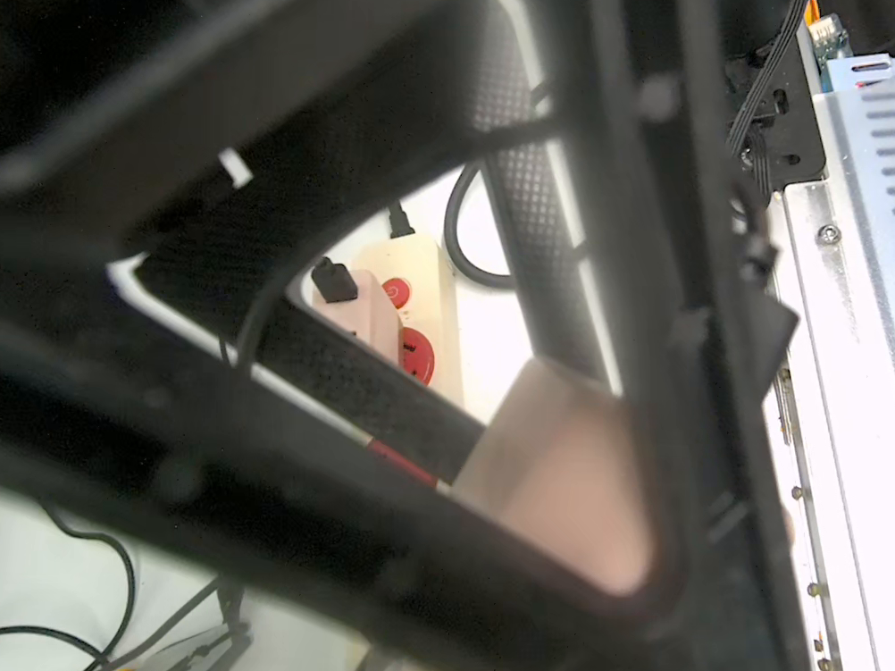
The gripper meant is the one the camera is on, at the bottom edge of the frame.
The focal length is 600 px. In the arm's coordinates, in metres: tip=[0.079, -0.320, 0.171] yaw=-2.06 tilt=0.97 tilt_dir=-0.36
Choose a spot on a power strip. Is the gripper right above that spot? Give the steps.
Power strip: pixel (439, 310)
Spot straight below the gripper: (597, 646)
Error right in the image ≈ -0.069 m
Error up in the image ≈ 0.143 m
Image right, in the arm's axes = (cos(yaw), sin(yaw)) = (cos(-2.06), sin(-2.06)) = (-0.470, -0.883)
Image up, in the arm's axes = (-sin(yaw), cos(yaw)) = (0.883, -0.470)
Move = error right × image right + error up × image up = -0.069 × (-0.470, -0.883) + 0.143 × (0.883, -0.470) = (0.159, -0.006) m
New position = tip + move = (0.079, -0.320) + (0.159, -0.006) = (0.238, -0.326) m
Length of the move = √(0.159² + (-0.006)²) = 0.159 m
Lined up (within 0.02 m)? 0.159 ≥ 0.02, so no
